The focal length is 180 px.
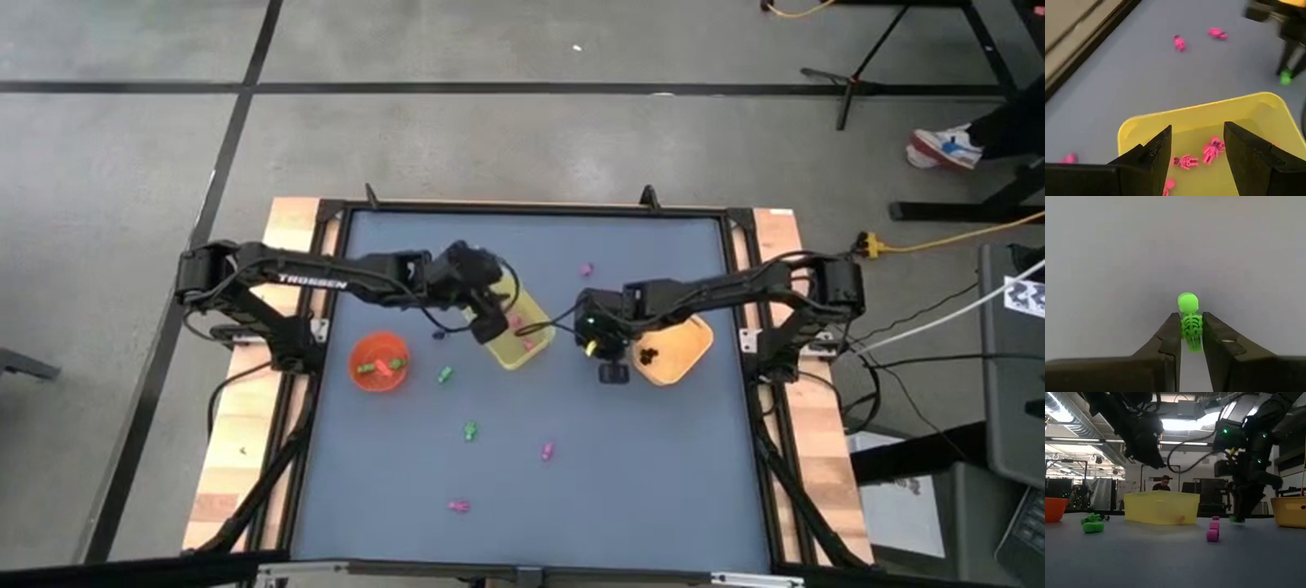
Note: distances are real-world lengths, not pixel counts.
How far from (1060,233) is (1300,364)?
138 millimetres

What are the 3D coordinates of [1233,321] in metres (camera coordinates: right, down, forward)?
(0.039, 0.019, 0.119)

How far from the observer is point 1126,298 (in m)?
0.12

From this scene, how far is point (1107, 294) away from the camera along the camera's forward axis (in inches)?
4.60

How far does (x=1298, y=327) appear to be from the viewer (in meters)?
0.12

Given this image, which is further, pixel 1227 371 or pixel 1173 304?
pixel 1173 304

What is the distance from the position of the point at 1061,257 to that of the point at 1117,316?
0.174 ft

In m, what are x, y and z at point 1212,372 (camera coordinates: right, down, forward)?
(0.018, 0.038, 0.085)

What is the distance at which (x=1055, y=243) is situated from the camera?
0.375ft

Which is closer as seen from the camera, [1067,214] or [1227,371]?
[1227,371]

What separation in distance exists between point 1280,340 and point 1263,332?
0.01m

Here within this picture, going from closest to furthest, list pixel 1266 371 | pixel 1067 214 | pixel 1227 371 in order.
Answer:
1. pixel 1266 371
2. pixel 1227 371
3. pixel 1067 214

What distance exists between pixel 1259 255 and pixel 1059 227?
132mm

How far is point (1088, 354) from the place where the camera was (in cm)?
11.9

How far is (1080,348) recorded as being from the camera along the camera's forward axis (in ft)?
0.39

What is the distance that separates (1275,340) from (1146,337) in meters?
0.09

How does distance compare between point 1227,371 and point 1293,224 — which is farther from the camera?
point 1293,224

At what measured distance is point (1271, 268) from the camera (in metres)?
0.12

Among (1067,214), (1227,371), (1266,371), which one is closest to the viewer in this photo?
(1266,371)

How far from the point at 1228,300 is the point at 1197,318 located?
0.108 ft

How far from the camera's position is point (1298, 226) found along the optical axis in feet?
0.38

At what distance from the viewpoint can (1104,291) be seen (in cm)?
11.7

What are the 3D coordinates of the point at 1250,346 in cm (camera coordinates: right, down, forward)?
(2.8, 1.9, 6.5)
